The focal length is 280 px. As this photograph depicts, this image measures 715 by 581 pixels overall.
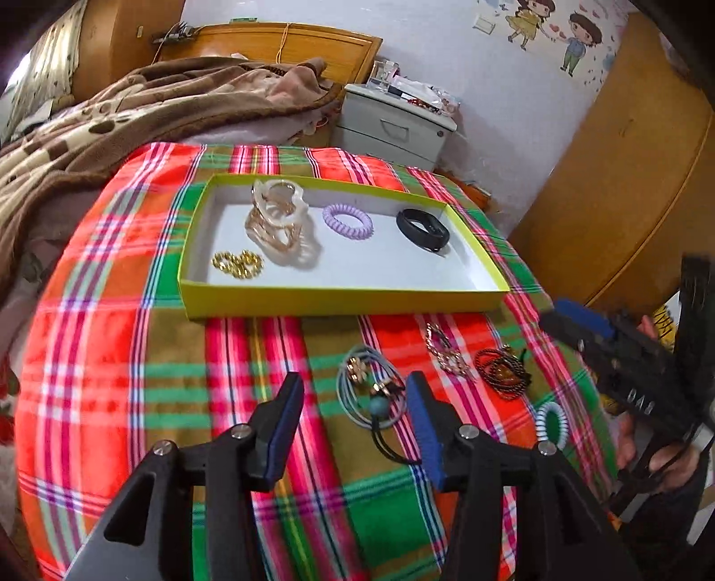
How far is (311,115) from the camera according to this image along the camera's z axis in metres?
0.694

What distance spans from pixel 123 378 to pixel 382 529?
178 mm

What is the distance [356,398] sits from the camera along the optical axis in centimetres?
16.4

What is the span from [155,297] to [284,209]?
125 mm

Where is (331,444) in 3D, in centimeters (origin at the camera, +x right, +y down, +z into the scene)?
(-1.3, 7.9, 14.5)

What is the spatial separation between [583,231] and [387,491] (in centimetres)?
117.2

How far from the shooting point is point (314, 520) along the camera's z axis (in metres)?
0.113

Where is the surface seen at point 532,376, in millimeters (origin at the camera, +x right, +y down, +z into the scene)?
(181, 69, 229)

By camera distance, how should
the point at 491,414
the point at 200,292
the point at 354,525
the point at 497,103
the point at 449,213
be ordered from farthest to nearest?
the point at 497,103 → the point at 449,213 → the point at 491,414 → the point at 200,292 → the point at 354,525

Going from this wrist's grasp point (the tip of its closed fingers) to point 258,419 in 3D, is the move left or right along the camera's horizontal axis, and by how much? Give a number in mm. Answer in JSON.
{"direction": "left", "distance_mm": 32}

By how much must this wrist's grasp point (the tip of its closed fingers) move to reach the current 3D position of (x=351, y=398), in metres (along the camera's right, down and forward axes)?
(-0.001, 0.022, 0.035)

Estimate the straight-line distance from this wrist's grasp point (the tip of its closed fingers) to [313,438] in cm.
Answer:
4.8

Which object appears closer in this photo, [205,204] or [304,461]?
[304,461]

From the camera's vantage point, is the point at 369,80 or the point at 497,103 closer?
the point at 369,80

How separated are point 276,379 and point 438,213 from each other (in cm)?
28.2

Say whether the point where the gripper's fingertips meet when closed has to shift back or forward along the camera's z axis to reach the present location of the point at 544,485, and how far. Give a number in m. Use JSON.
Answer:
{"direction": "back", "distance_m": 0.080}

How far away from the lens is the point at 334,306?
0.187 metres

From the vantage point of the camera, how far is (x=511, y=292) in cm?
30.4

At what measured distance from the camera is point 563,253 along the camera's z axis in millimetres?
877

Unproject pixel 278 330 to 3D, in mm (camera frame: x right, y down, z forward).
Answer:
(-51, 16, 182)

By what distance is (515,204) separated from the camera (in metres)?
1.237

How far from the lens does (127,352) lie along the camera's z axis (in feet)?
0.428

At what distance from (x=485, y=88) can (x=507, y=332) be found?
1337mm

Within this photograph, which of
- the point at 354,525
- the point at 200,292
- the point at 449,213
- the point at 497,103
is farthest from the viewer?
the point at 497,103

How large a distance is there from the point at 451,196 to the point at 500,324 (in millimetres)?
267

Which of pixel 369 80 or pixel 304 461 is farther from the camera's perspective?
pixel 369 80

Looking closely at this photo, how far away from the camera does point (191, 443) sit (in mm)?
118
